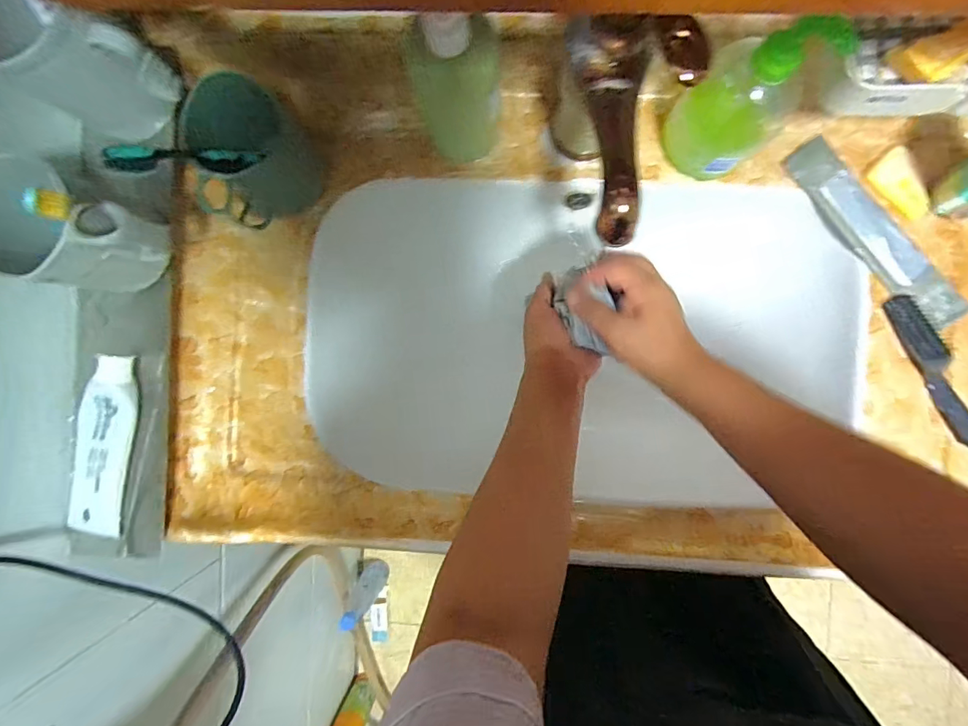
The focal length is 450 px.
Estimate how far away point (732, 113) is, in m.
0.34
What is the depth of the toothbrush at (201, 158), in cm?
35.8
